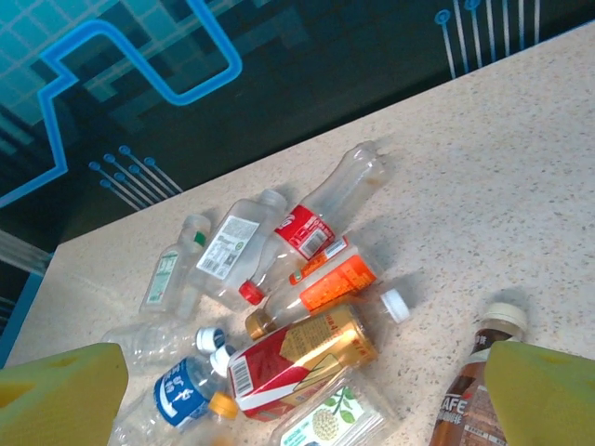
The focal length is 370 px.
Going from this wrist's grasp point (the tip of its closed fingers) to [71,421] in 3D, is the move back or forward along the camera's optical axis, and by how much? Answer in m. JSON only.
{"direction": "back", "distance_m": 0.020}

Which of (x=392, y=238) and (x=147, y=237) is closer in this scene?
(x=392, y=238)

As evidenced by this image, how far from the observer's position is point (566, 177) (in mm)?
365

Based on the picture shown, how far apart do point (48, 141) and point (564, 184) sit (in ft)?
2.371

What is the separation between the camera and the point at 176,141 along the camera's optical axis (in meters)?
0.600

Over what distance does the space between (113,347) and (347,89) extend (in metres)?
0.518

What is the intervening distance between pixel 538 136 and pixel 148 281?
1.906ft

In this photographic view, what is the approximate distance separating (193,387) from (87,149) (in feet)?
1.482

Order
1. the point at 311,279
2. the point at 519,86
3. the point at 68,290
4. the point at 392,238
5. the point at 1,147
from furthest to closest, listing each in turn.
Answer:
the point at 68,290
the point at 1,147
the point at 519,86
the point at 392,238
the point at 311,279

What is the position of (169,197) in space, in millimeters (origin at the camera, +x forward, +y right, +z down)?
(701, -249, -57)

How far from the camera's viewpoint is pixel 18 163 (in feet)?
2.048

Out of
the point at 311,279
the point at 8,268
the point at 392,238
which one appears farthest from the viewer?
the point at 8,268

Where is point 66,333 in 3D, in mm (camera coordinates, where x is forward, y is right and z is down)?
(621, -400, 183)

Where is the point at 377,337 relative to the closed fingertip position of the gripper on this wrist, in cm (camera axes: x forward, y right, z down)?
(23.8, 7.1, 6.7)

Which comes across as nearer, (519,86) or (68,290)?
(519,86)

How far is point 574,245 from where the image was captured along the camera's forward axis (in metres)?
0.329

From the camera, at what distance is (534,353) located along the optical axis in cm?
8.1

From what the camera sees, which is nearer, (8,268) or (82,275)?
(82,275)

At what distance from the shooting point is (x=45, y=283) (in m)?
0.748

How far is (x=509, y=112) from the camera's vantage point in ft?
1.442

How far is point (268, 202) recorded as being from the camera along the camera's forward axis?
48.9cm

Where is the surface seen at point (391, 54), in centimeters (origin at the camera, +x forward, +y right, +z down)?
(49.7, 12.8, -23.7)

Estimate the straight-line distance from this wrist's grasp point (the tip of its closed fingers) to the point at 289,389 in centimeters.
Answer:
25.9

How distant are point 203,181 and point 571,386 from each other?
0.657m

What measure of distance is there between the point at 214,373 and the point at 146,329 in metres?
0.121

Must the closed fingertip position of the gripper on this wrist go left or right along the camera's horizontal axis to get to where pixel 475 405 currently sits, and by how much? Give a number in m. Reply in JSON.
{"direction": "right", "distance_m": 0.123}

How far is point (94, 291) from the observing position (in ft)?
2.130
